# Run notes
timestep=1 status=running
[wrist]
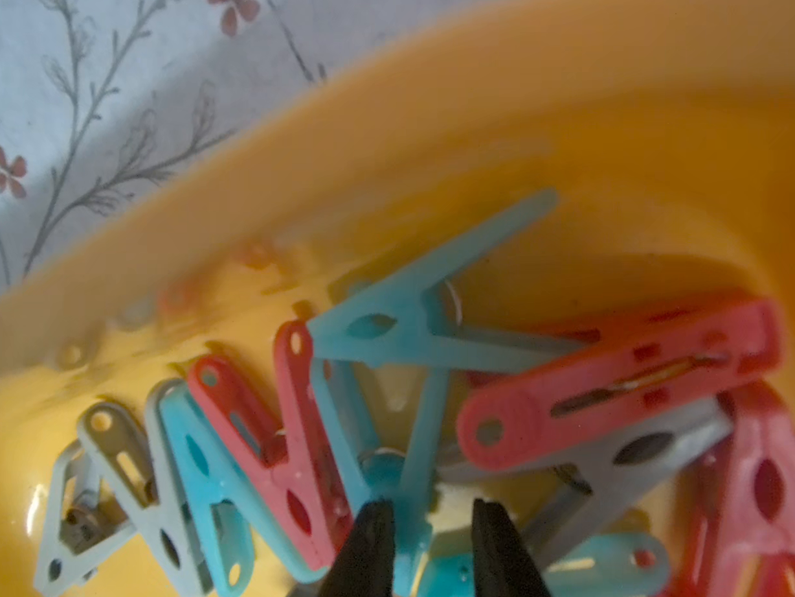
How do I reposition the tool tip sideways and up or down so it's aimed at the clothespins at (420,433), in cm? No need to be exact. left 0, up 2
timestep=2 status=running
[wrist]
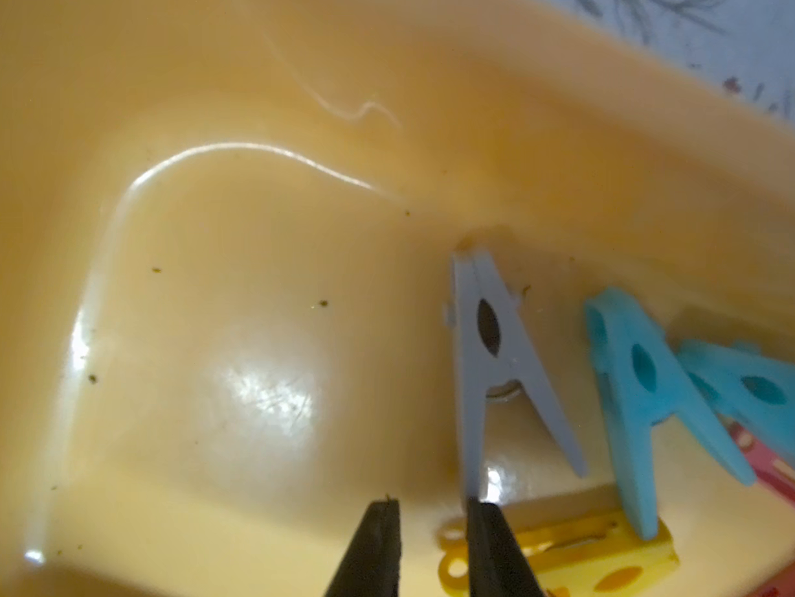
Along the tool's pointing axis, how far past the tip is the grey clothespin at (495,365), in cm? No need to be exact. 2
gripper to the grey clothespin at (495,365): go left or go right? right
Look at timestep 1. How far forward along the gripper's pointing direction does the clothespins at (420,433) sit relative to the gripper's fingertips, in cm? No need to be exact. 1
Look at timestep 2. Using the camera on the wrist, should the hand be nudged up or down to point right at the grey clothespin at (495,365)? up
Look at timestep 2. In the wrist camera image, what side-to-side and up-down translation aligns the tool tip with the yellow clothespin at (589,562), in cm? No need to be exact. right 4, down 1
